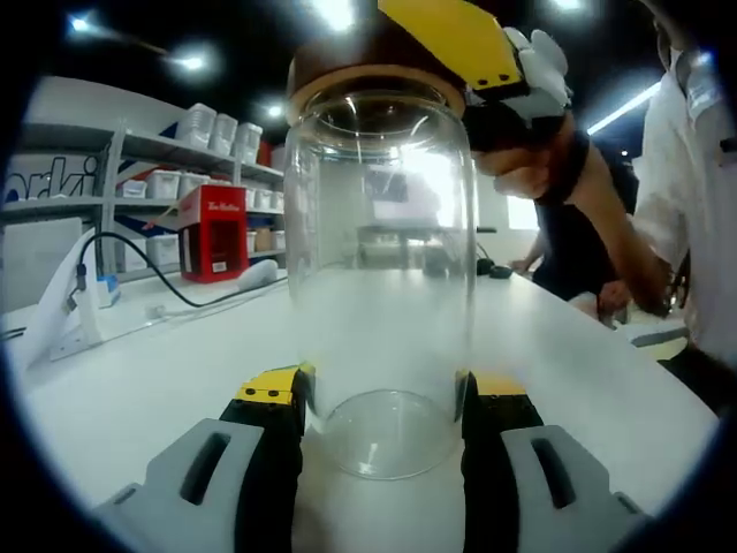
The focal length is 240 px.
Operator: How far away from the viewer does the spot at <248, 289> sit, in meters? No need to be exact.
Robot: ~0.45 m
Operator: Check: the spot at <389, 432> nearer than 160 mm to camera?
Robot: yep
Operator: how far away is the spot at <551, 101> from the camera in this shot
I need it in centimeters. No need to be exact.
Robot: ~8 cm
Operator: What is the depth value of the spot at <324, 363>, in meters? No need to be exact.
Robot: ~0.08 m
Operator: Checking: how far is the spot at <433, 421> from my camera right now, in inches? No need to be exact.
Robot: ~3 in
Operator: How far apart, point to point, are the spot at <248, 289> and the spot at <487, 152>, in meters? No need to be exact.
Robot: ~0.48 m
